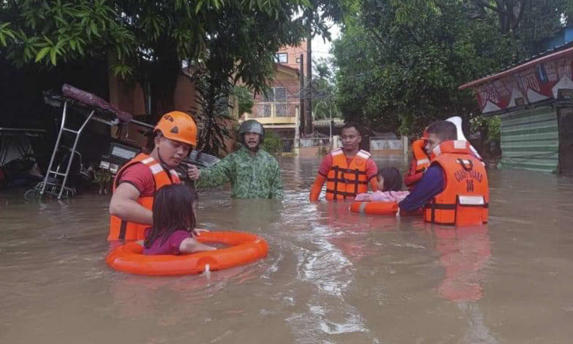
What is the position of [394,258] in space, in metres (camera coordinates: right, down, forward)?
(0.80, 0.64, 3.91)

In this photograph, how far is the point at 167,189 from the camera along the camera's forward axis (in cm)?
344

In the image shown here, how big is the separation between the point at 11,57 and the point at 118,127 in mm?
2296

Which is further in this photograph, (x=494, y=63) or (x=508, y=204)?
(x=494, y=63)

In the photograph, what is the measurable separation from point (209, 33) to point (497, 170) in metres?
9.08

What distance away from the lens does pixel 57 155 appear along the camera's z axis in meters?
9.66

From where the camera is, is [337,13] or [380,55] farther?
[380,55]

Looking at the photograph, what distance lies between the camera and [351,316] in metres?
2.67

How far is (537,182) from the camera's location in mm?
10359

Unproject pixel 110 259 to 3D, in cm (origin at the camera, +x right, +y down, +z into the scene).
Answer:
(-121, 60, 364)

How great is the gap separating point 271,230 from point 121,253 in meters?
1.90

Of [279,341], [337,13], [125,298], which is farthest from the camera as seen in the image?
[337,13]

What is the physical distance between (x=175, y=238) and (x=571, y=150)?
1096 cm

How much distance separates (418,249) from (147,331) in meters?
2.39

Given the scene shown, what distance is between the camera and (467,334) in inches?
94.0

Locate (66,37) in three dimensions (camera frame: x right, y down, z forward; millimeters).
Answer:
(-2538, -1550, 6113)

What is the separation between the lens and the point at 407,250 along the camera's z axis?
4.17m

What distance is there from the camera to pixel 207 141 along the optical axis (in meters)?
10.8

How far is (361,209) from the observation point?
19.0 feet

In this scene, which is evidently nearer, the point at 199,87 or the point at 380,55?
the point at 199,87

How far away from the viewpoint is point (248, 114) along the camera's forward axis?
1615 inches

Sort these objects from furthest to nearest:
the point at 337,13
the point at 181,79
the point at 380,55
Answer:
the point at 380,55, the point at 181,79, the point at 337,13

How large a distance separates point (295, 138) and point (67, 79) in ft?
82.4
